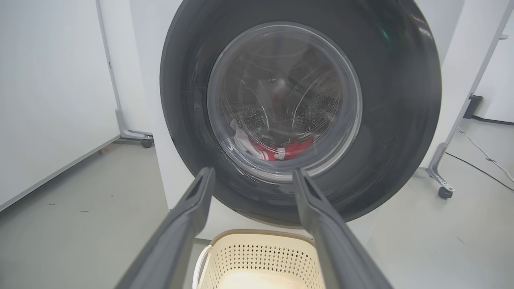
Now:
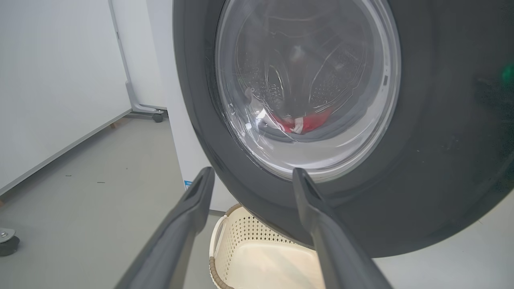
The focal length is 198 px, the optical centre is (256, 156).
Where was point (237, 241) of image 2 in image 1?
[222, 271]
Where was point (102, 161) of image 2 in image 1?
[87, 188]
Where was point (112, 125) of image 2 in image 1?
[100, 151]
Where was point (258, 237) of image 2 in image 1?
[244, 265]
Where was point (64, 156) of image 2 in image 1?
[48, 184]
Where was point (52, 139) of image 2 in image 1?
[37, 167]
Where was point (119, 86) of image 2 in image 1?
[108, 113]
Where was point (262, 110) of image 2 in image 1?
[246, 140]
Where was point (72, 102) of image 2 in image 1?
[60, 130]
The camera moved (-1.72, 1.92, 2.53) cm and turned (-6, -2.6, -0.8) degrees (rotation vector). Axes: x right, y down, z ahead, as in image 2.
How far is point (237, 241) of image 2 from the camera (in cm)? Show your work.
In image 1: (222, 271)
Lens distortion: small
Without the rotation = (222, 271) rotated by (6, 2.6, 0.8) degrees = (231, 244)
Disparity in x = 231 - 237 = -6 px, too small to triangulate
Estimated depth ≈ 54.2 cm
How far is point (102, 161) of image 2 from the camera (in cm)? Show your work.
In image 1: (87, 188)
Lens distortion: too large to triangulate
Estimated depth ≈ 89.1 cm
